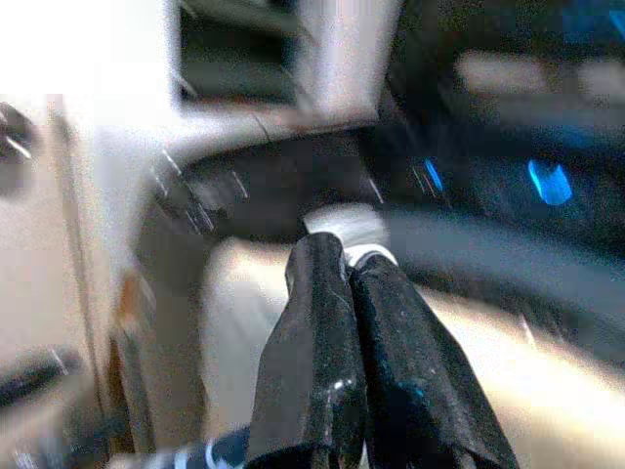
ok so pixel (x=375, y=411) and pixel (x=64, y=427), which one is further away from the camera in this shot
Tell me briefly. Pixel (x=64, y=427) is deeper.
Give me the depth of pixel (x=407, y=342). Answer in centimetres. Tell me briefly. Estimated at 6.2 centimeters.
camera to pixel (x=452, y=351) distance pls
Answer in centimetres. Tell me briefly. Its depth is about 6.4 centimeters.
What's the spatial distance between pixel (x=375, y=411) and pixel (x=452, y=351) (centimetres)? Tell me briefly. About 1.6 centimeters apart.
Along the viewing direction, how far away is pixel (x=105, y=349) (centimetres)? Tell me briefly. The depth is 79.5 centimeters.
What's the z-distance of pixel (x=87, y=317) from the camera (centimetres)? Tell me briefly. It's about 75.2 centimeters away.
